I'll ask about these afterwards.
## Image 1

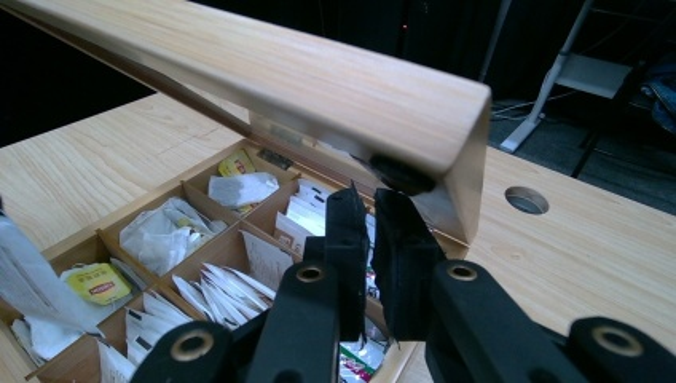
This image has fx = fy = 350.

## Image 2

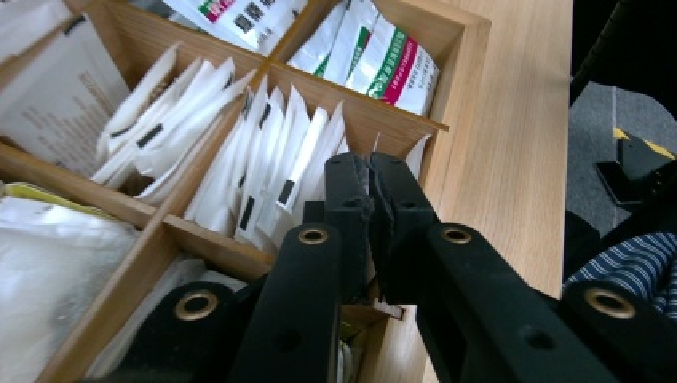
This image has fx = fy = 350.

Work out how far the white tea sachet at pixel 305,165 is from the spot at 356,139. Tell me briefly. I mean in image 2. approx 2.9 cm
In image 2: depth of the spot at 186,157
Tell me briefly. About 10.9 cm from the camera.
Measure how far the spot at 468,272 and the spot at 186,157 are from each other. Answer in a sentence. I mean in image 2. The distance is about 8.9 cm.
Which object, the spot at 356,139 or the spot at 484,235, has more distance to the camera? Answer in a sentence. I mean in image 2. The farther one is the spot at 484,235.
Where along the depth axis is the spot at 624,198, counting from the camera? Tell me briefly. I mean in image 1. 41.9 cm or so.
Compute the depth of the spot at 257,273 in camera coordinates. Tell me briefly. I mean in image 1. Looks like 26.6 cm.
